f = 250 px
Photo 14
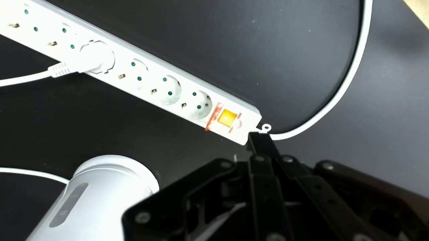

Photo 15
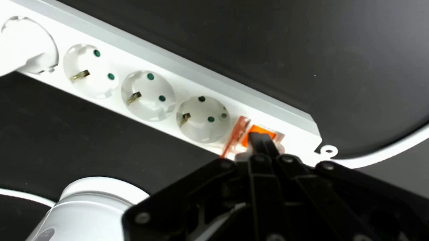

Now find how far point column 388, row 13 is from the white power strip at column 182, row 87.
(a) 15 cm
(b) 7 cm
a
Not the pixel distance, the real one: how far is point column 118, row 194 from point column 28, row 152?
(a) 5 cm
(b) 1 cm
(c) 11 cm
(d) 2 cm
c
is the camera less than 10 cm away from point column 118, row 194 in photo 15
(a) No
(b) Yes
a
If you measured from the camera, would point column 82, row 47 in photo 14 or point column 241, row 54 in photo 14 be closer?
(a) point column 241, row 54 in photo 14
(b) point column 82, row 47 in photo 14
b
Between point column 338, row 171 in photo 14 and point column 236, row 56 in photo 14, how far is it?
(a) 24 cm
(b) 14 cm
a
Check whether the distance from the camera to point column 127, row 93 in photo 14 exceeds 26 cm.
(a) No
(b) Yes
b
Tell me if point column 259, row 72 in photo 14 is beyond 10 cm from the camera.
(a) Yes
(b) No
a
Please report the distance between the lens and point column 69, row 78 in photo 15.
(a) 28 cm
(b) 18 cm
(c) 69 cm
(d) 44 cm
b
